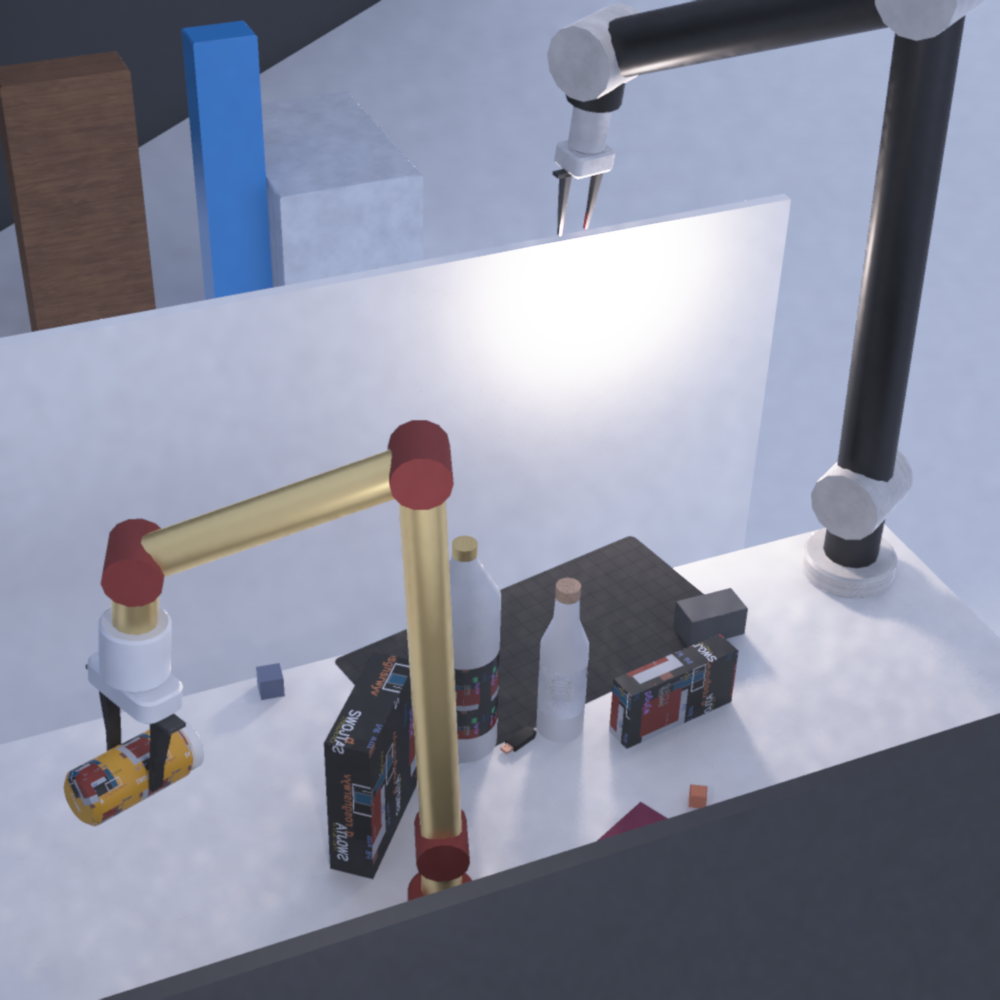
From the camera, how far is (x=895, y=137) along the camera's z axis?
205.0 cm

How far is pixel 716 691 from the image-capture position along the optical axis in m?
2.20

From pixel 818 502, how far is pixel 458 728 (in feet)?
2.04

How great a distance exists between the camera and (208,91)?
3.87 meters

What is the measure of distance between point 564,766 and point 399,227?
2.30 m

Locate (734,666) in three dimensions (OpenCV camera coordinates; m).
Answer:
(0.300, 0.213, 2.192)

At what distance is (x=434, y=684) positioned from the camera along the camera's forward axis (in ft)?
5.61

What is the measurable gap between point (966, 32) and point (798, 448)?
9.288 ft

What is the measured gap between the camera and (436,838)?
72.49 inches

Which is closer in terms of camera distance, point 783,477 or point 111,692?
point 111,692

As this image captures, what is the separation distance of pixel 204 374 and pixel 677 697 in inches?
31.05

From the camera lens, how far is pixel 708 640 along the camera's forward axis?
7.192 ft

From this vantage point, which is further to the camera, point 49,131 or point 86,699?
point 49,131

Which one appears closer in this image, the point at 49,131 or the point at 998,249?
the point at 49,131

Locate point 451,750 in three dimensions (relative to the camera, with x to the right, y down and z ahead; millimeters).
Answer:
(-50, 260, 1773)

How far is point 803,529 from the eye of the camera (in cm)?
369.6

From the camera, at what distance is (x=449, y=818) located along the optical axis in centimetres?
182.7
